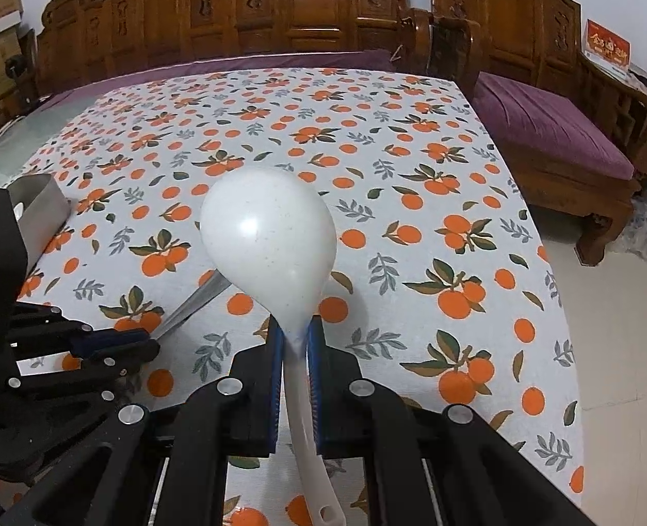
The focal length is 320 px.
* **the metal holder near <38, 203> distance from viewpoint:** 0.239 metres
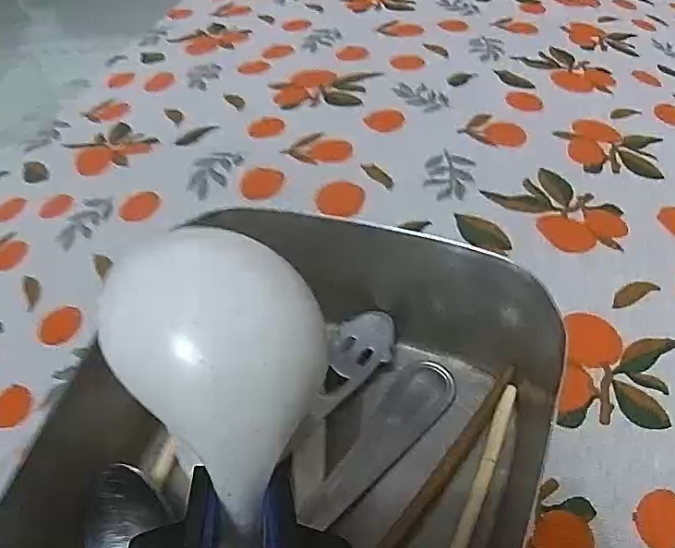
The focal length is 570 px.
* **the steel tray near <510, 315> distance from viewpoint:** 0.159 metres
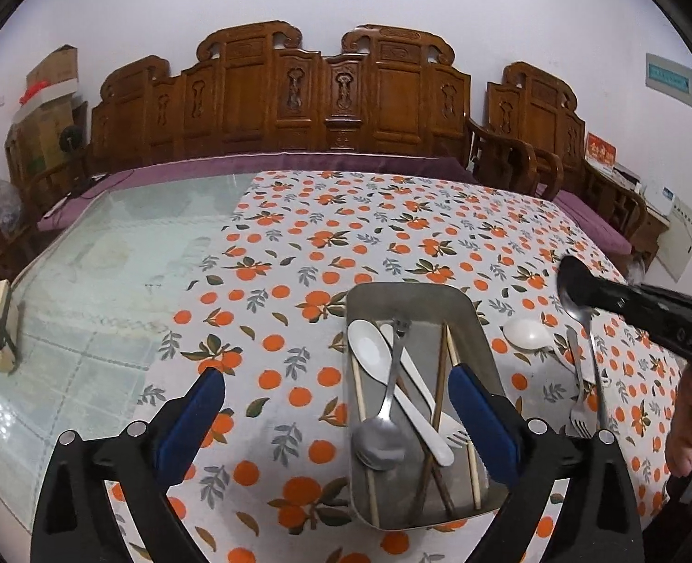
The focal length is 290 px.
* **the metal tray near <472, 312> distance from viewpoint:** 0.248 metres
